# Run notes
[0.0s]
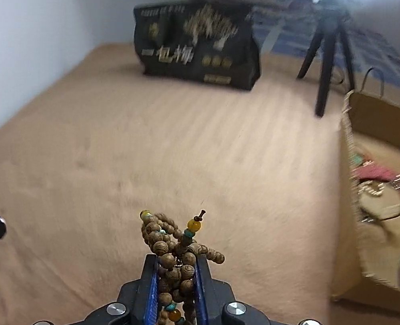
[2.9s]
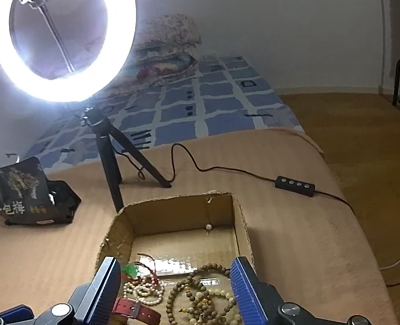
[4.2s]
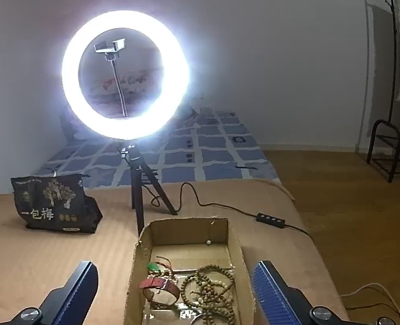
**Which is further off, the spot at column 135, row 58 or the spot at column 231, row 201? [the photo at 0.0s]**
the spot at column 135, row 58

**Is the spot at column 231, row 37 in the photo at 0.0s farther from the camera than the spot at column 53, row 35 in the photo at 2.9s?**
yes

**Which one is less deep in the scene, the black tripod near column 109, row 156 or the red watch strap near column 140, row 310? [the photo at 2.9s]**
the red watch strap

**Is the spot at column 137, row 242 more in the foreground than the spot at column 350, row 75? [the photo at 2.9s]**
yes

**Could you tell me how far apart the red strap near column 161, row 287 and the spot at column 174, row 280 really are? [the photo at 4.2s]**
73 mm

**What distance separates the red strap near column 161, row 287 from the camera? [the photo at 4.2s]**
324 mm

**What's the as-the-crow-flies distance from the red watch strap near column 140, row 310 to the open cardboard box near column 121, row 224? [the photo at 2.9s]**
145 mm

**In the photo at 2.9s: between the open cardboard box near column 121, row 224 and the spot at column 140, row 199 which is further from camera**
the spot at column 140, row 199

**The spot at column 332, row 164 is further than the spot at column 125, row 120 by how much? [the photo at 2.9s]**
135 mm

